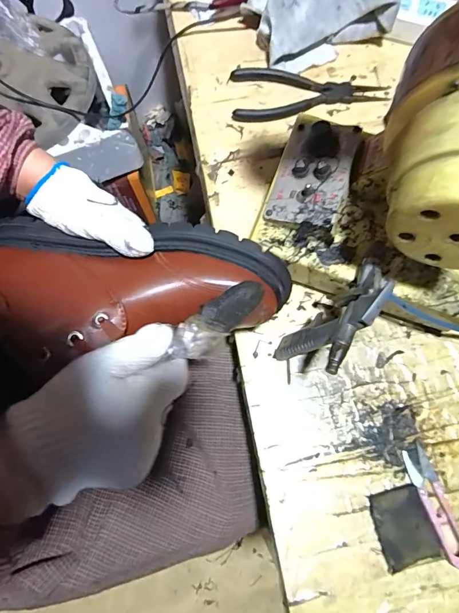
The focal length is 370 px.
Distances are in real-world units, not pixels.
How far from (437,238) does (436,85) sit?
0.307ft

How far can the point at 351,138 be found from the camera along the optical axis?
353 mm

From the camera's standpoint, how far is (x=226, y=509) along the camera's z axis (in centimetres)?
38.1

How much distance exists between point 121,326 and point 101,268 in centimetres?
6.0

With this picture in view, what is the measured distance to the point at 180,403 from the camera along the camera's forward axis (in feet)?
1.285

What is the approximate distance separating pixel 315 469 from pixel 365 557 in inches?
3.26

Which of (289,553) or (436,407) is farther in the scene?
(436,407)

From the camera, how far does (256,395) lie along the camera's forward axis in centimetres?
36.3

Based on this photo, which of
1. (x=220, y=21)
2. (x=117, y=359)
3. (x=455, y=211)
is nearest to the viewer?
(x=455, y=211)

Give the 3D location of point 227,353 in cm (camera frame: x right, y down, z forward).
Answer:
(-0.2, 5.4, 42.6)

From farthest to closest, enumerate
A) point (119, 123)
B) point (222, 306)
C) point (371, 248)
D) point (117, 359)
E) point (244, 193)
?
point (119, 123), point (244, 193), point (371, 248), point (222, 306), point (117, 359)

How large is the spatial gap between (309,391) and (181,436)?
0.150 metres

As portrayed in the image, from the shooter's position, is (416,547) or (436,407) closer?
(416,547)

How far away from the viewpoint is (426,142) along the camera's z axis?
0.226 meters

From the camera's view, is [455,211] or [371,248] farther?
[371,248]

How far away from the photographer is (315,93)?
0.461 m

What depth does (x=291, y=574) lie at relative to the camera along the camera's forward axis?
1.043ft

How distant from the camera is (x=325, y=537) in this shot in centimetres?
33.0

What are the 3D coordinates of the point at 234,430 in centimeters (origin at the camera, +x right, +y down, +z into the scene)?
(0.6, 13.6, 40.4)

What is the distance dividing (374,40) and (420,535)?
573 mm

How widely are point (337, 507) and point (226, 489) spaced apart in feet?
0.366

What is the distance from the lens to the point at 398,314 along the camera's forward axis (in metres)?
0.368

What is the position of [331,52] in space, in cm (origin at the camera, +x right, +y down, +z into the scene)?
(13.3, -33.1, 47.9)
